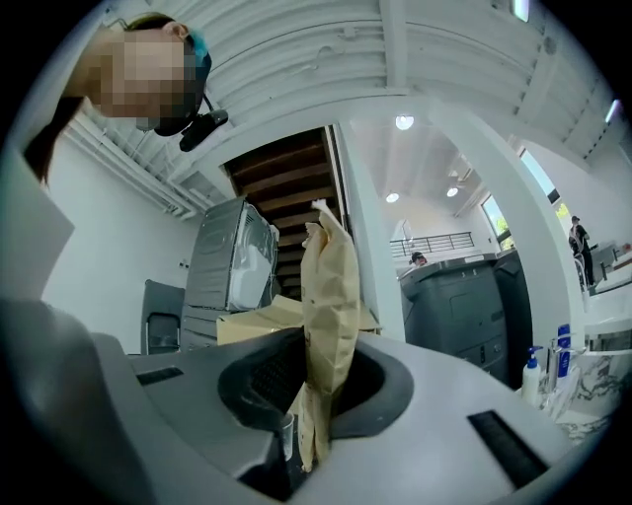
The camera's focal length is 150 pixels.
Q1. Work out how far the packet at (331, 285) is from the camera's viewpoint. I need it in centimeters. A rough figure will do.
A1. 7 cm

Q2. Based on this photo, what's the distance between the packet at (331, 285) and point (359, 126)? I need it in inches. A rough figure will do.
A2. 170 in

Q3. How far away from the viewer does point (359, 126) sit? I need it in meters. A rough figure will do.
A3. 2.92 m

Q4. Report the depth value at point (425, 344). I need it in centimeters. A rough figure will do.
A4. 56 cm

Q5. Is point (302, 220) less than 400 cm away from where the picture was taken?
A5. yes

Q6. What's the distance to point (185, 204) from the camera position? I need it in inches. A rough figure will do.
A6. 67 in

